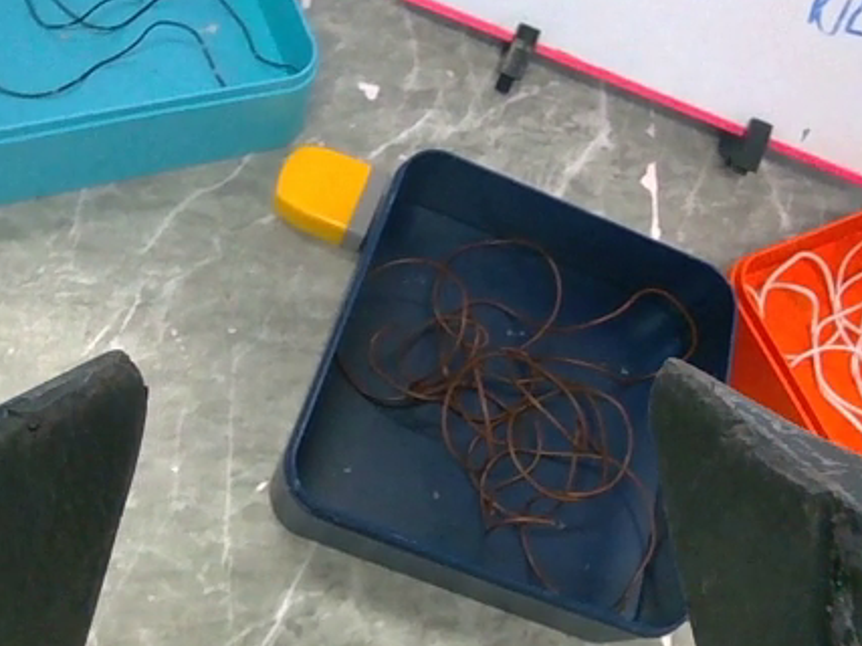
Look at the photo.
<question>Is the dark blue tray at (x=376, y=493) positioned to the left or right of the gripper in this frame?
A. left B. right</question>
<answer>A.</answer>
<question>How far back from the lens is the dark blue tray?
A. 35 inches B. 16 inches C. 24 inches</question>
<answer>B.</answer>
